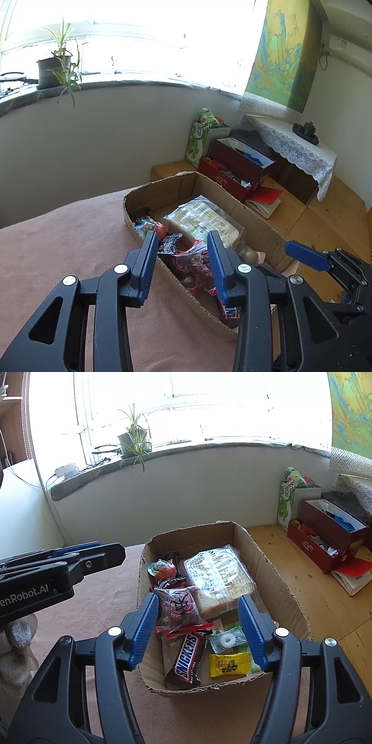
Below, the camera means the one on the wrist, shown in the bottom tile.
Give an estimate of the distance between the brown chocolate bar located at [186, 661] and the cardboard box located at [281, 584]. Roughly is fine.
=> 14 cm
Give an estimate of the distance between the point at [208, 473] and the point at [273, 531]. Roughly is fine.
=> 43 cm
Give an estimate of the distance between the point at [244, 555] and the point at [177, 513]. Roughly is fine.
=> 54 cm
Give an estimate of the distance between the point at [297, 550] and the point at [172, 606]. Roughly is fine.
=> 70 cm
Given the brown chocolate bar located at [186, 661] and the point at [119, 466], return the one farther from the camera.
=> the point at [119, 466]
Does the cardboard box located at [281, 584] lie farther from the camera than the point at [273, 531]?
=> no
